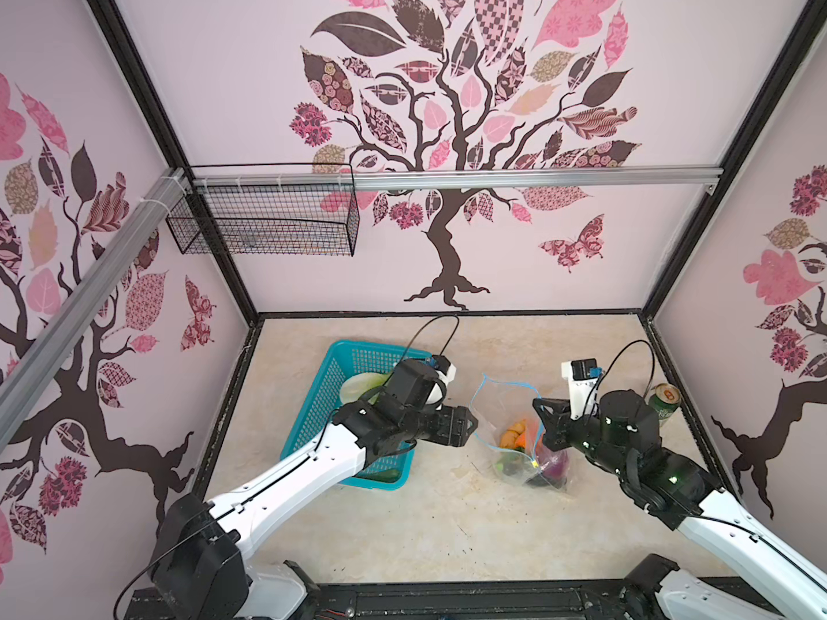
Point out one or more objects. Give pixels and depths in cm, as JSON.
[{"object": "black wire basket", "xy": [227, 209], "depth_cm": 96.5}]
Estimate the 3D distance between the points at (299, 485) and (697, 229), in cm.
106.8
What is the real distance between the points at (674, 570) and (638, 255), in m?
0.81
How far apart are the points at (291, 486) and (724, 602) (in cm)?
59.7
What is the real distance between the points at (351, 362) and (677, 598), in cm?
79.6
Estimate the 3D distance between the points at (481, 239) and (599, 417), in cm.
66.5
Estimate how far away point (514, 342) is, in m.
1.18
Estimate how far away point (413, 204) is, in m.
1.02
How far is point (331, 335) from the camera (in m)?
1.21
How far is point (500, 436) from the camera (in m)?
0.94
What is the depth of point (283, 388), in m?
1.09
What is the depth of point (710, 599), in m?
0.58
